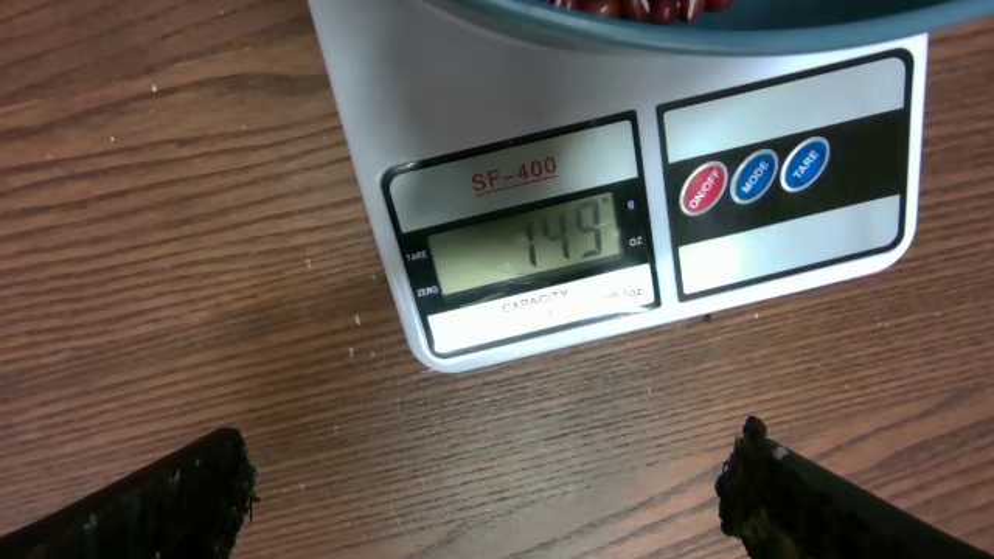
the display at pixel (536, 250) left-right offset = Right 0.4 inches.
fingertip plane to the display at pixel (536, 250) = 2.3 inches.
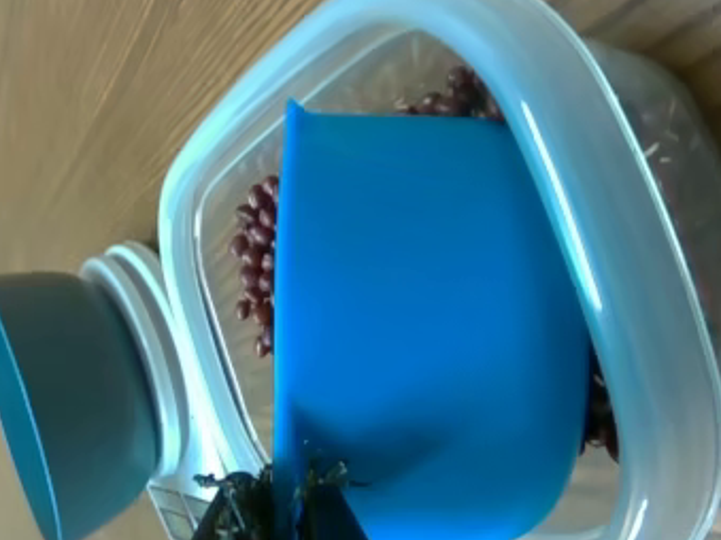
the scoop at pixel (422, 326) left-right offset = Right 0.7 inches.
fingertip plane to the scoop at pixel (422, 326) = 0.7 inches.
